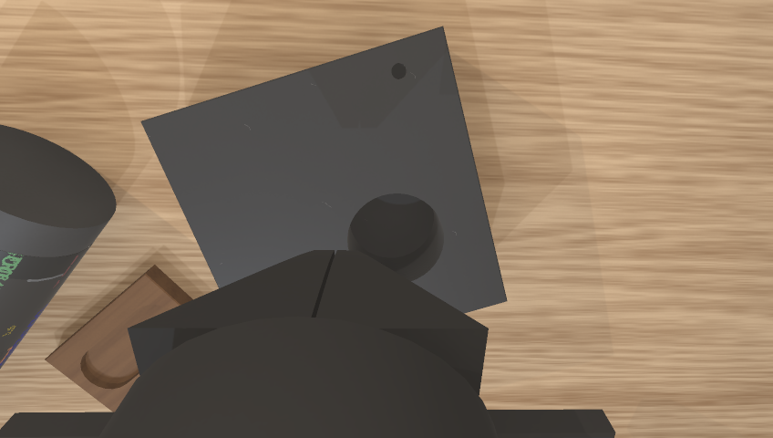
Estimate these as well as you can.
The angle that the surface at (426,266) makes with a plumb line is 1 degree.
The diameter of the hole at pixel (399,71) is 5 millimeters.
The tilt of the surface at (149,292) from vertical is 90 degrees.
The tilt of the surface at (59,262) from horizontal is 68 degrees.
